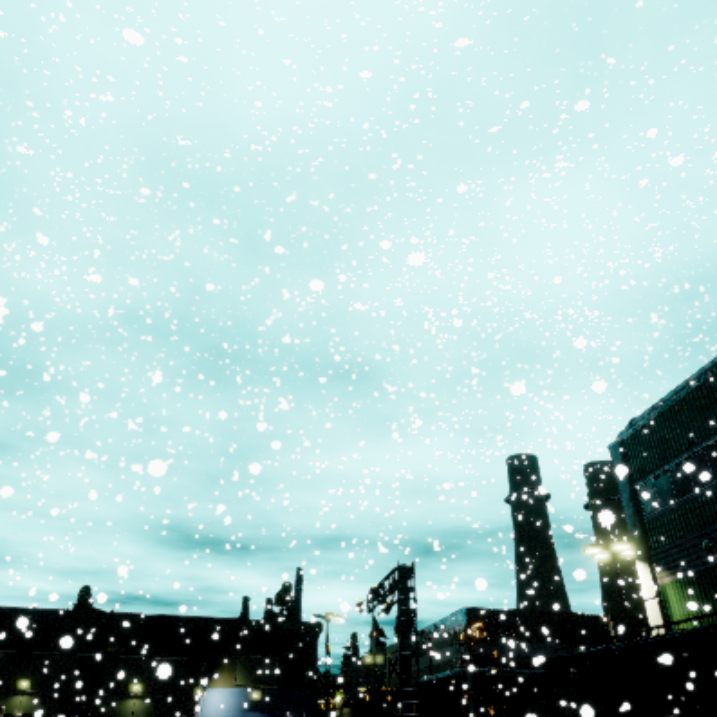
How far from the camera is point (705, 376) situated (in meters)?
24.0

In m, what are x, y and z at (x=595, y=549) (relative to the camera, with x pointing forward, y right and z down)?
(27.14, 11.05, 9.14)

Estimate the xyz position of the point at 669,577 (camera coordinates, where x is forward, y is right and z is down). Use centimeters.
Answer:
(2475, 1321, 947)

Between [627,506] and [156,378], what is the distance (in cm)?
2645

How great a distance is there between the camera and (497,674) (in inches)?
1618

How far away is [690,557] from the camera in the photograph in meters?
23.7

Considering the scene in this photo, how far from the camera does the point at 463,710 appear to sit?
45.4m

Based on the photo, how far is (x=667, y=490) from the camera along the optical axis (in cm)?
2573

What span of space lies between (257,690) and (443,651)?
17.1 m

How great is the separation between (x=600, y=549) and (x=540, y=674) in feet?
75.5

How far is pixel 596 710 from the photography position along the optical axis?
20109mm

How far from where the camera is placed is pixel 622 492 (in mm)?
28301

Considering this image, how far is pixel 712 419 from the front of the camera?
2354 centimetres

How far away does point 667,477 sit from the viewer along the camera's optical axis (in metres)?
25.8

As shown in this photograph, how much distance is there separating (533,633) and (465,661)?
303 inches

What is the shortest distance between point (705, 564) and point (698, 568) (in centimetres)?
43

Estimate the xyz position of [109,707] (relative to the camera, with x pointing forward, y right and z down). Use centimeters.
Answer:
(4108, -1851, 2602)
